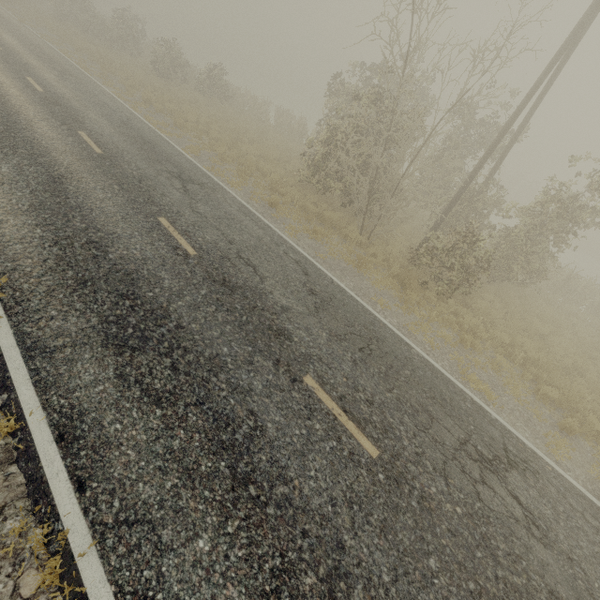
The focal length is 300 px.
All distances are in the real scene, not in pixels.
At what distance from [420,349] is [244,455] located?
5574 millimetres

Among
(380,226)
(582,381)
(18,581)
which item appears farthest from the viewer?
(380,226)

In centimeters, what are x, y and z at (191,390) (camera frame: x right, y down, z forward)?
(-169, 141, 467)

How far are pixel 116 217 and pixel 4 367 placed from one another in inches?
175

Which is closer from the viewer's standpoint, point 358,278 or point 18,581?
point 18,581

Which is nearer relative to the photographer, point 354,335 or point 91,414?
point 91,414

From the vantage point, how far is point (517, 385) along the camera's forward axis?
329 inches

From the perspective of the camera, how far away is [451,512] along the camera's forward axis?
4.62m

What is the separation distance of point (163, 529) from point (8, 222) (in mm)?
6602

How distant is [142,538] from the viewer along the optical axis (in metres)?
3.25

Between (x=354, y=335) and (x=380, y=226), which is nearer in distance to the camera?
(x=354, y=335)

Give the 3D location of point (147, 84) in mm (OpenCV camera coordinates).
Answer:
(-10513, -14848, 20703)

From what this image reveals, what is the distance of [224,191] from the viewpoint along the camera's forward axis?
1123 cm

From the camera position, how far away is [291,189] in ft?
44.8

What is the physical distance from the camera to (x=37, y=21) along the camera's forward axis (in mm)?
24125

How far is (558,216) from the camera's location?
10.7 m

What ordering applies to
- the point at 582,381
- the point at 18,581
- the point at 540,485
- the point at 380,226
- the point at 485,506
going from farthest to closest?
the point at 380,226, the point at 582,381, the point at 540,485, the point at 485,506, the point at 18,581

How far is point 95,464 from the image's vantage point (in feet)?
11.8

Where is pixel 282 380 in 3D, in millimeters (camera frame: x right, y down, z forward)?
(-312, 1443, 5402)

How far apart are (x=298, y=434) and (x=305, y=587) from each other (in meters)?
1.75

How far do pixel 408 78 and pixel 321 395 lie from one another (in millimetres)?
10919

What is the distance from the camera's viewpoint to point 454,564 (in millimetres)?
4066
